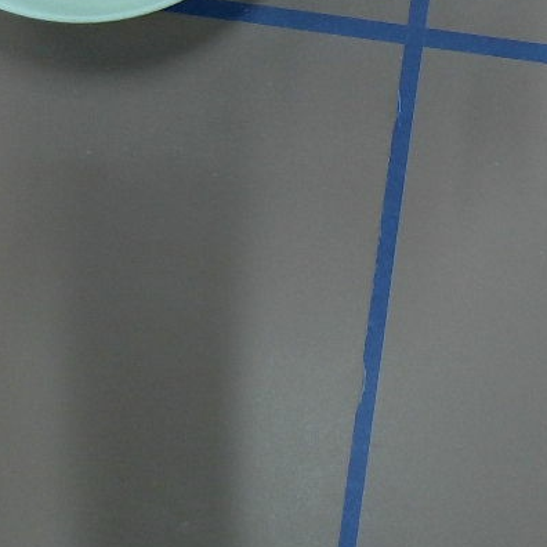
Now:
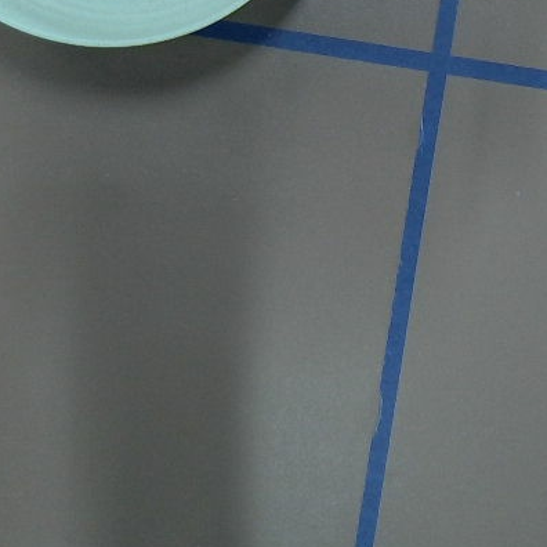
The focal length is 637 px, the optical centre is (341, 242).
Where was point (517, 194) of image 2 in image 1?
[495, 164]
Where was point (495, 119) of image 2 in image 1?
[471, 90]
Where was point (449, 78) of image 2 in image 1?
[425, 50]
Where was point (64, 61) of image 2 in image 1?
[43, 40]
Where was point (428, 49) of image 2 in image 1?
[404, 21]
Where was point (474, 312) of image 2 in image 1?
[455, 282]
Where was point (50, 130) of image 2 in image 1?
[30, 109]
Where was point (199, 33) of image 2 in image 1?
[176, 9]
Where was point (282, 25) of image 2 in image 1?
[259, 1]
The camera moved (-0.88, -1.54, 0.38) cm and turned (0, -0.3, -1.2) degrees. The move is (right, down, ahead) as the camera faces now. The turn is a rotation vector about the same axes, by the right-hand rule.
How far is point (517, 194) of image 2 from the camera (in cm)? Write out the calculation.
In image 1: (495, 164)
Lens distortion: small
Without the rotation = (495, 164) rotated by (0, 0.3, 1.2) degrees = (500, 167)
Shift in y = 167 - 194 = -27 px
Pixels from centre = 167 - 242 = -75 px
Depth = (focal length * move down - pixels from centre * move ahead) / shift = (637 * (-1.54) - (-75) * 0.38) / (-27) = (-980.98 - (-28.5)) / (-27) = -952.48 / (-27) = 35.3 cm
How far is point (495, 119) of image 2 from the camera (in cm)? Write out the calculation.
In image 1: (471, 90)
Lens distortion: small
Without the rotation = (471, 90) rotated by (0, 0.3, 1.2) degrees = (478, 93)
Shift in y = 93 - 119 = -26 px
Pixels from centre = 93 - 242 = -149 px
Depth = (focal length * move down - pixels from centre * move ahead) / shift = (637 * (-1.54) - (-149) * 0.38) / (-26) = (-980.98 - (-56.62)) / (-26) = -924.36 / (-26) = 35.6 cm
